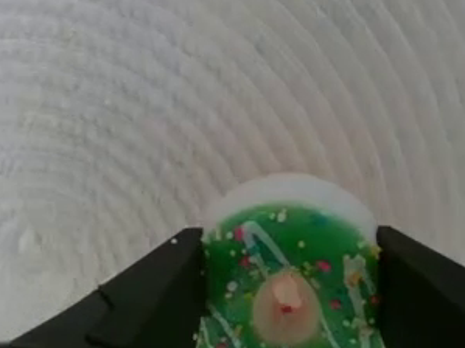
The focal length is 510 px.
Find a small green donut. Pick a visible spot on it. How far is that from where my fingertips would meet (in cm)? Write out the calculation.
Where the fingertips would meet: pixel (291, 253), depth ≈ 11.0 cm
Small green donut: pixel (291, 345), depth ≈ 9.5 cm
Ahead = object depth − fingertip depth = 9.5 − 11.0 = -1.5 cm
Right of the fingertips ≈ -0.1 cm
Down from the fingertips ≈ 1.5 cm
Straight-line distance = √(ahead² + right² + down²) = √((-1.5)² + (-0.1)² + 1.5²) = 2.1 cm
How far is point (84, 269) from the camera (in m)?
0.141
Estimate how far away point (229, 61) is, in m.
0.117
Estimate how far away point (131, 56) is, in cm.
11.9
